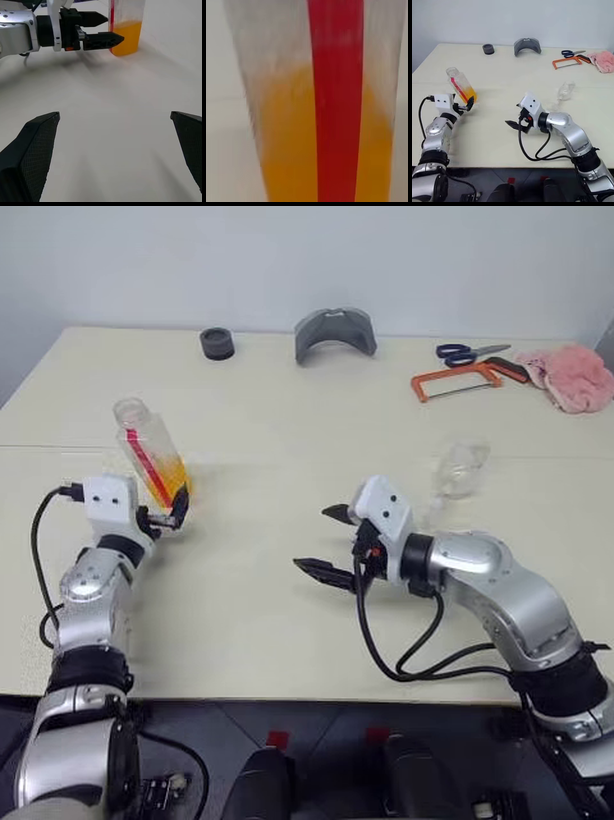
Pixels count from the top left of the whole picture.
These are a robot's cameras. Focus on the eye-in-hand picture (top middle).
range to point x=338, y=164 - 0.104 metres.
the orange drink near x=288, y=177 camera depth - 0.107 metres.
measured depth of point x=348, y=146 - 0.102 metres.
